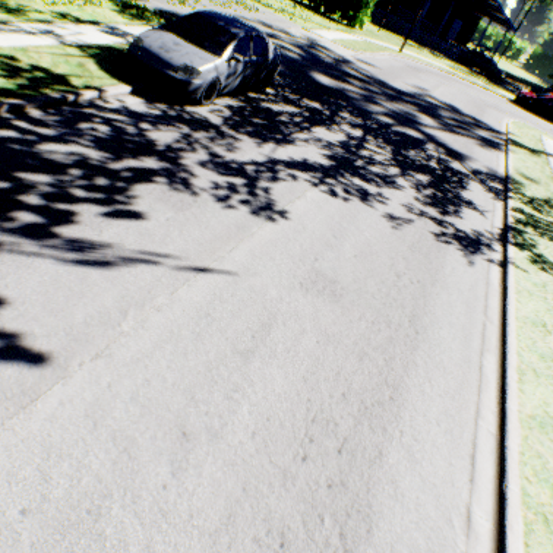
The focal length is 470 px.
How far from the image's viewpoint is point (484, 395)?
251 inches

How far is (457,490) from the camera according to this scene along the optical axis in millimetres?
4997

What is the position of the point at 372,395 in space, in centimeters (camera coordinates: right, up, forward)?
(118, -142, 564)

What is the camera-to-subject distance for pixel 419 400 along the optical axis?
5.86 metres

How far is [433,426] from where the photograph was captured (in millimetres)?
5603

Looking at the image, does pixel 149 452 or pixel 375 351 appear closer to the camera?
pixel 149 452

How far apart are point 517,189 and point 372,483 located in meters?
13.4

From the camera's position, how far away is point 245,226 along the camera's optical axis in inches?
298

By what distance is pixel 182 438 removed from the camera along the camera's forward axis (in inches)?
174

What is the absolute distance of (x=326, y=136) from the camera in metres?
12.5

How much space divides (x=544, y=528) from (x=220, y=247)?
5.17m

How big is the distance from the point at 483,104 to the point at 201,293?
93.3 ft

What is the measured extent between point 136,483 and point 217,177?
5.72 m

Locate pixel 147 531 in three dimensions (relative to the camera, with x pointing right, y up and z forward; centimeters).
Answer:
(-97, -194, 373)

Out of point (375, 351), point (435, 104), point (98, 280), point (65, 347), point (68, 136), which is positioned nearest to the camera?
point (65, 347)

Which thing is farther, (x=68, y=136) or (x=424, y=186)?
(x=424, y=186)

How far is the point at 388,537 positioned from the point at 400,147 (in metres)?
12.2

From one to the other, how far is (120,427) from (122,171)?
15.0 feet

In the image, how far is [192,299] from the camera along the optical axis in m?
5.86

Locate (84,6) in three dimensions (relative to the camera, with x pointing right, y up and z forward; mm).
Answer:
(-5585, 7942, 13794)

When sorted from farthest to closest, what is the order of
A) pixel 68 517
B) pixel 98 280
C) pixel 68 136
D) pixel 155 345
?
pixel 68 136 → pixel 98 280 → pixel 155 345 → pixel 68 517

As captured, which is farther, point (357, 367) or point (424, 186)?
point (424, 186)

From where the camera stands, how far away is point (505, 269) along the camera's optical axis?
32.0 feet
